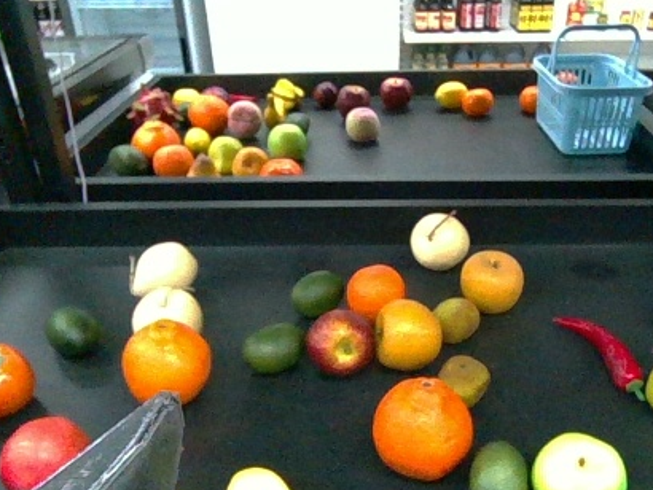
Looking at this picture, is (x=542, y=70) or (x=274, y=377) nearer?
(x=274, y=377)

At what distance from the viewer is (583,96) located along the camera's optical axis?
134.9 cm

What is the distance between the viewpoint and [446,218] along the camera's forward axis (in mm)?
965

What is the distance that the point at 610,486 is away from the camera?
1.735ft

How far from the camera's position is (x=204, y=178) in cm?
114.7

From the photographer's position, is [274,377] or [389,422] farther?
[274,377]

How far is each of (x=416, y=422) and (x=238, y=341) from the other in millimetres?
318

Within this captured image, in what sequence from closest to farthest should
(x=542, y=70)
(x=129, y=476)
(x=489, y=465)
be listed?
(x=129, y=476) < (x=489, y=465) < (x=542, y=70)

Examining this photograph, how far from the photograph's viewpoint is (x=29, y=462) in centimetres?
59.3

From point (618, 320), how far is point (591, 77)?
0.974 metres

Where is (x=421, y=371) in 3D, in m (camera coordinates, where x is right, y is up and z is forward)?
(0.116, -0.155, 0.761)

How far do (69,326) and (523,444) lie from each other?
1.826 feet

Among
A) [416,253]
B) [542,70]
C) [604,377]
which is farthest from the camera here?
[542,70]

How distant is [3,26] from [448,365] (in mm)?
771

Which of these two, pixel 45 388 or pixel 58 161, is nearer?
pixel 45 388

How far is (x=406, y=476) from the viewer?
0.610 m

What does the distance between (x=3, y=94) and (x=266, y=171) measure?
0.462 metres

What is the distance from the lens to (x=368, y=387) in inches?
29.05

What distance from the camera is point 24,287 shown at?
993 mm

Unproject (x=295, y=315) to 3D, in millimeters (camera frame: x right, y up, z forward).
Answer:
(-41, -98, 879)

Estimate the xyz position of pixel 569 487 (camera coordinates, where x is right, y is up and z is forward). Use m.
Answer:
(0.214, -0.215, 0.533)

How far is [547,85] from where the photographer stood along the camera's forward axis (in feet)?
4.895

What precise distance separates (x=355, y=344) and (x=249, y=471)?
0.215 m
